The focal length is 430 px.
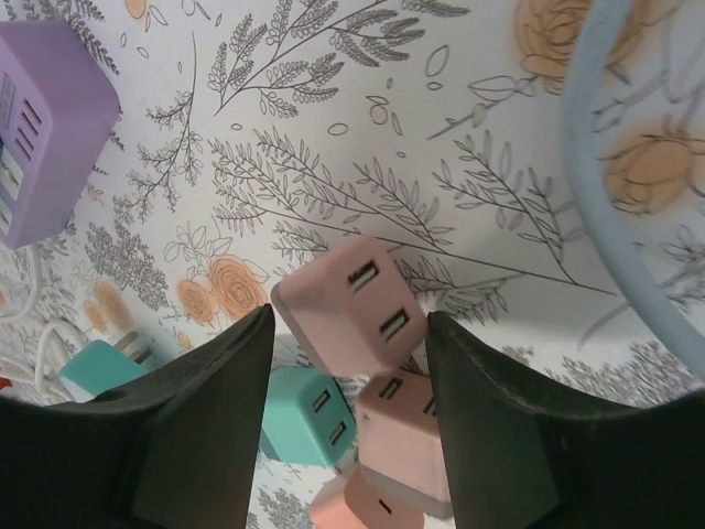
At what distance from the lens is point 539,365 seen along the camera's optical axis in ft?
0.46

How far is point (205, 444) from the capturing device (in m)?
0.08

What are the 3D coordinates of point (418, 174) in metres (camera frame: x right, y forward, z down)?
(0.020, 0.135, -0.027)

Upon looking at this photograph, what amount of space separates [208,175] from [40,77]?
78mm

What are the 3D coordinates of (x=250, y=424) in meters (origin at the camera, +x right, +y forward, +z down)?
(-0.028, 0.116, 0.043)

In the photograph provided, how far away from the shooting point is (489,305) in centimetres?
14.1

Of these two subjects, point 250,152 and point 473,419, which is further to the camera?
point 250,152

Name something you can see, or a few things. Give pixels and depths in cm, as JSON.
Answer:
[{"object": "purple power strip", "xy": [44, 132], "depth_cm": 18.8}, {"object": "teal cube", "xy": [306, 424], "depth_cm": 18.6}, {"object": "dusty pink cube plug", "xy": [347, 292], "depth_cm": 13.0}]

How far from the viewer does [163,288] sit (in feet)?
0.84

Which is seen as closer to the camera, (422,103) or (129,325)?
(422,103)

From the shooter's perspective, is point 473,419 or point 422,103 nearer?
point 473,419

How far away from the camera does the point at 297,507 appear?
0.29 meters

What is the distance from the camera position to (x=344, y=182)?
5.97 inches

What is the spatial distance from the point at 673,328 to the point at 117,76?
0.757ft

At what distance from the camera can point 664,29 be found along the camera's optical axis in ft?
0.29

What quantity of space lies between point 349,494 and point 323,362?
3.47 inches

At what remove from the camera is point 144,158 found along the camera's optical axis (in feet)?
0.69

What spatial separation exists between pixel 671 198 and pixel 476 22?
2.51 inches
